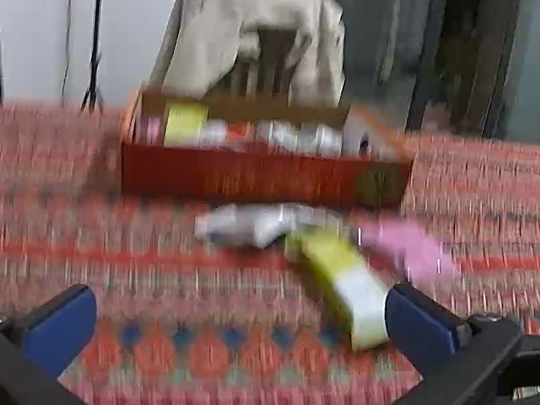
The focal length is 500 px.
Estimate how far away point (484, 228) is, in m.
0.533
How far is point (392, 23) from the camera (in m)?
2.517
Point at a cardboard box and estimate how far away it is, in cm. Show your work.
Pixel: (151, 170)
Edges: (121, 142), (413, 159)
Apparent size = sqrt((413 - 121)**2 + (159 - 142)**2) = 292 px
Actual size ~ 31.0 cm
Depth = focal length * actual size / apparent size = 500 * 31.0 / 292 = 53.1 cm
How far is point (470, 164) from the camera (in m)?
0.749
